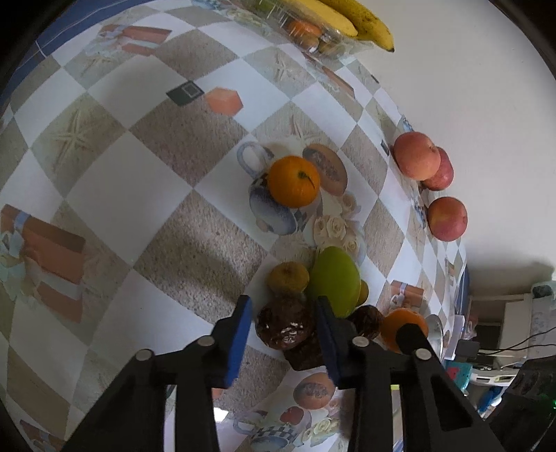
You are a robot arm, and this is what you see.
### What's the biggest dimension of the small yellowish fruit at column 287, row 276? No need to be exact. Tell me briefly.
29mm or so.

### What is the true 3D distance from the green mango at column 335, row 282 to the loose orange at column 294, row 181? No need to be exact. Tell me briefly.
Approximately 72mm.

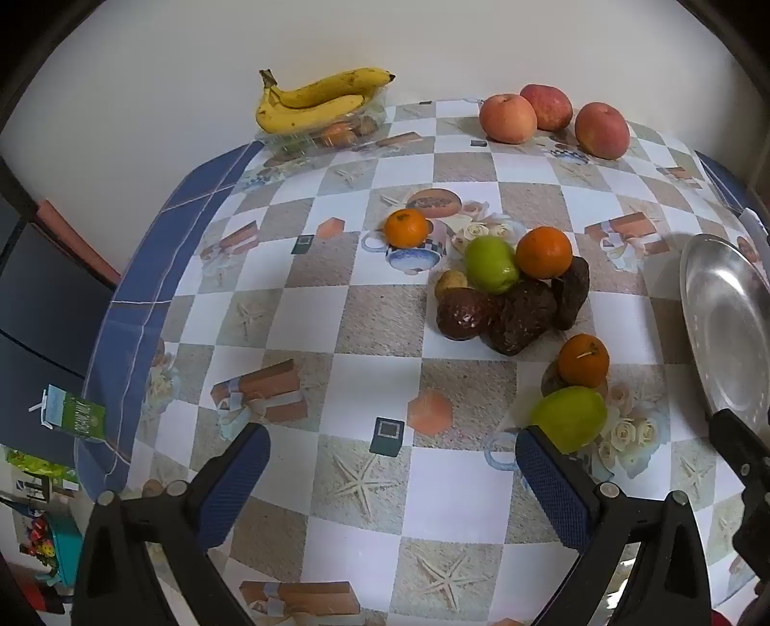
### What is the true 3D distance from the checked tablecloth at column 336, row 298 to the green fruit at column 570, row 417? No need to be exact. Tell me briefly.
Approximately 199mm.

